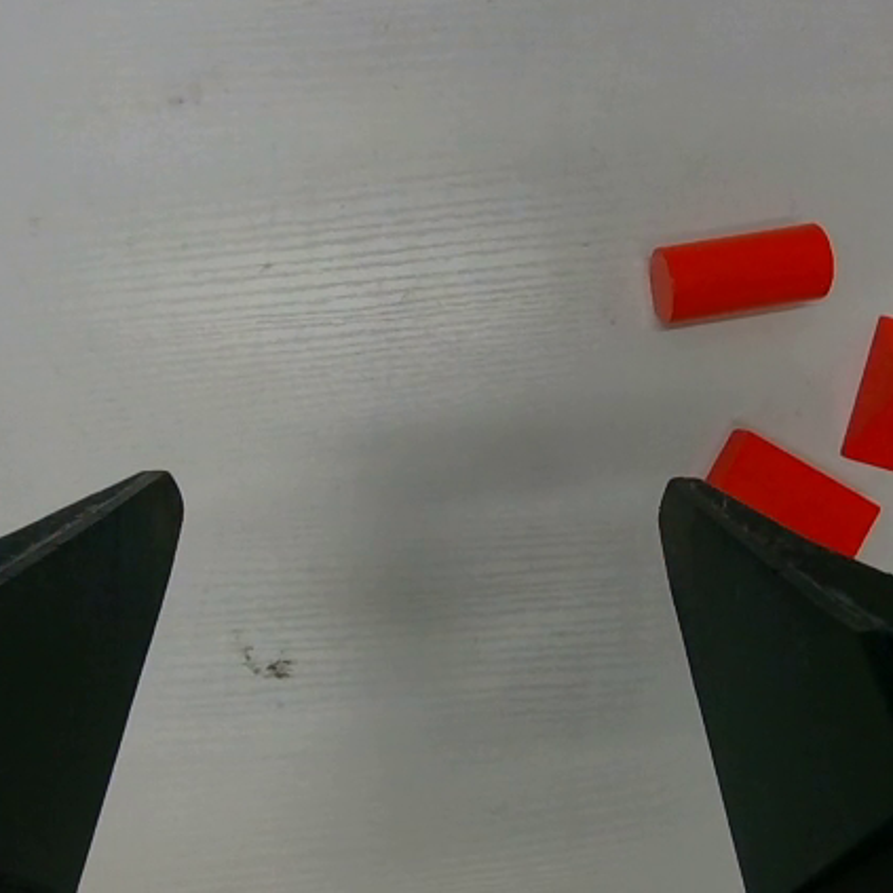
If the camera pans right, does the flat red wooden block at pixel (792, 490) leave the frame earlier or later than whatever is at the centre right now? -> later
When a scanner sweeps this picture from top to bottom, does it reach the flat red wooden block at pixel (792, 490) earlier than the red wooden cylinder at pixel (742, 273)? -> no
